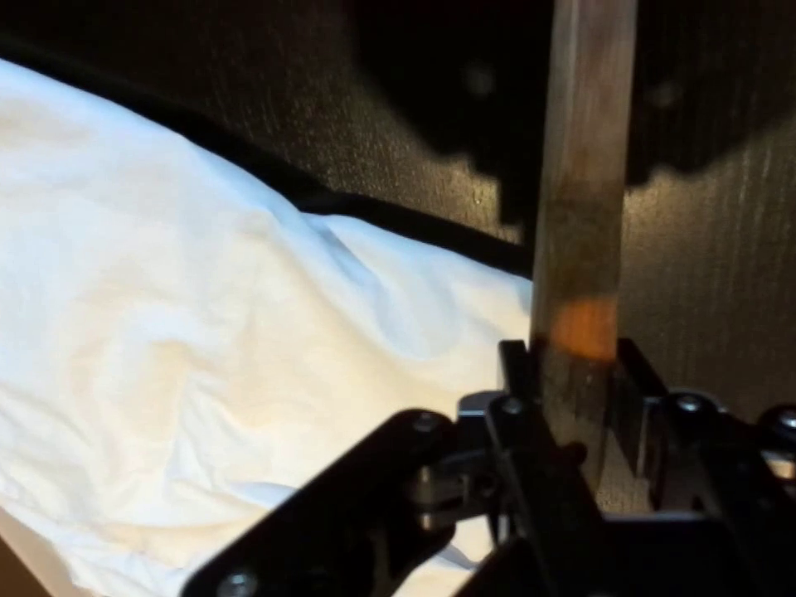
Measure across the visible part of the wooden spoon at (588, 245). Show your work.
True size ≈ 2.1 cm
Edges: (536, 242), (620, 248)
Size in the image = √((620 − 536)² + (248 − 242)²) = 84 px
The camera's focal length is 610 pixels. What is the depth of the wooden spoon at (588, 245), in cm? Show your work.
Distance = focal length × true size ÷ size in the image = 610 × 2.1 ÷ 84 = 15.2 cm
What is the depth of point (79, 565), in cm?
32.8
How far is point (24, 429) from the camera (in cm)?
26.0
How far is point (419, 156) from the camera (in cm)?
20.9
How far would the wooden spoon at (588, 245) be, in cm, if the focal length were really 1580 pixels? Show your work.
Distance = focal length × true size ÷ size in the image = 1580 × 2.1 ÷ 84 = 39.5 cm
